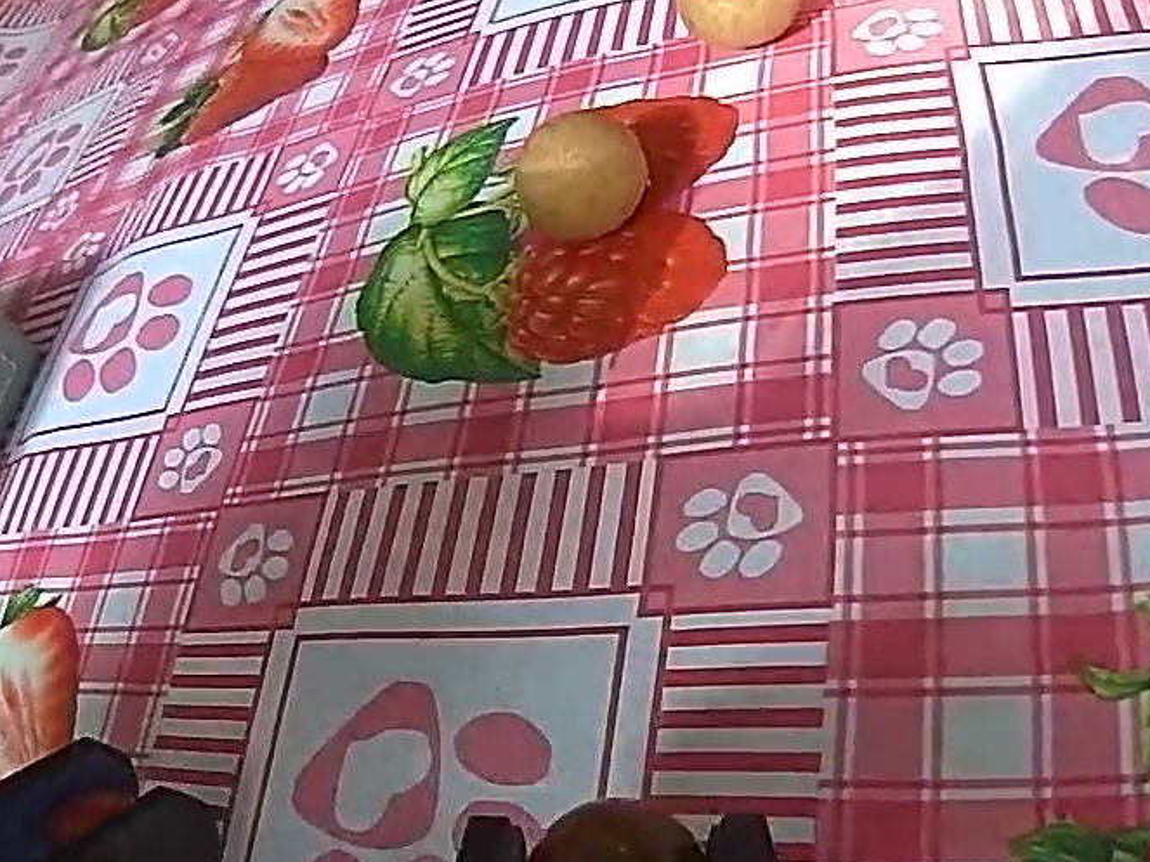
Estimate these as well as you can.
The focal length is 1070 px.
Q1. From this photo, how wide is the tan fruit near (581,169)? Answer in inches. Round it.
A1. 1 inch

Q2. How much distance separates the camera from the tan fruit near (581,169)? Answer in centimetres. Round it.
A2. 19 centimetres

